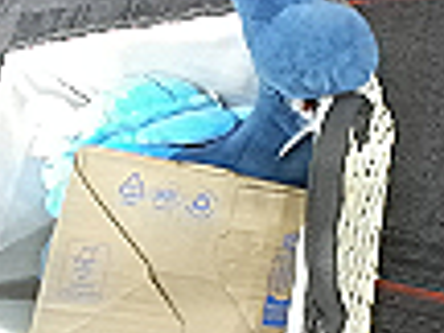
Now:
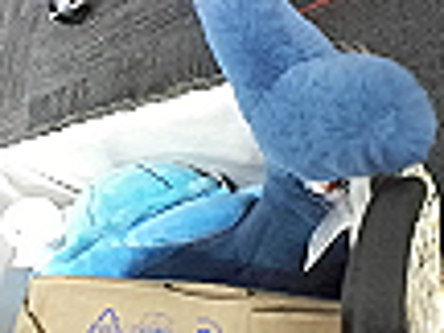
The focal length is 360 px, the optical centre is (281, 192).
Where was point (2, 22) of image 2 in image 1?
out of view
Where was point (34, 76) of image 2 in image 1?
out of view
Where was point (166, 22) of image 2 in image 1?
out of view
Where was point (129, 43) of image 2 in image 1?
out of view
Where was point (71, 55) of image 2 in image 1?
out of view
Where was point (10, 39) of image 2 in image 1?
out of view
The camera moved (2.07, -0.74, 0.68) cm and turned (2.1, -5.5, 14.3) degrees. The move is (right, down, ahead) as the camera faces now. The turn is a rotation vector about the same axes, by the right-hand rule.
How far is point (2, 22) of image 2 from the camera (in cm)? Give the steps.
Same point in image 1: out of view, so can't triangulate
Depth: about 99.5 cm
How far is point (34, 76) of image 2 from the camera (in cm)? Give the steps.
Same point in image 1: out of view, so can't triangulate
Depth: about 82.2 cm
